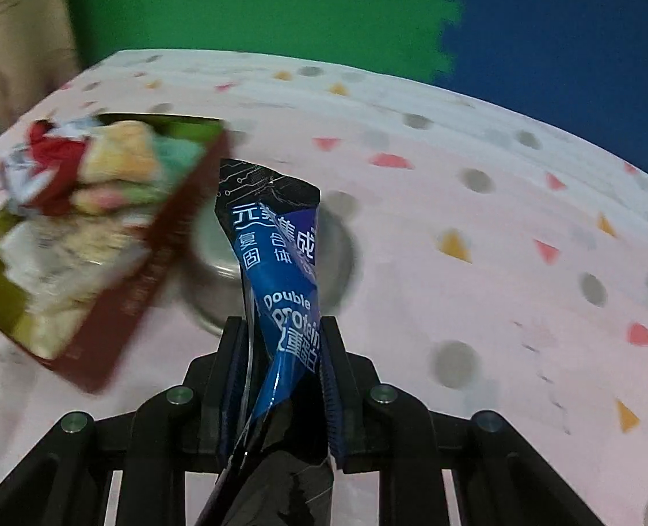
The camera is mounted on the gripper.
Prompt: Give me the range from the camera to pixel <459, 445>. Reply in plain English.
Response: Looks like 7.3 cm.

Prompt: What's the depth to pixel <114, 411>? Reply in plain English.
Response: Around 17.5 cm.

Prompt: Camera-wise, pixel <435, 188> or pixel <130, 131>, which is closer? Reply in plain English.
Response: pixel <130, 131>

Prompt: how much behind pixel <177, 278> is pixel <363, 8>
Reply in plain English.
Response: Pixel <363, 8> is farther by 13.4 cm.

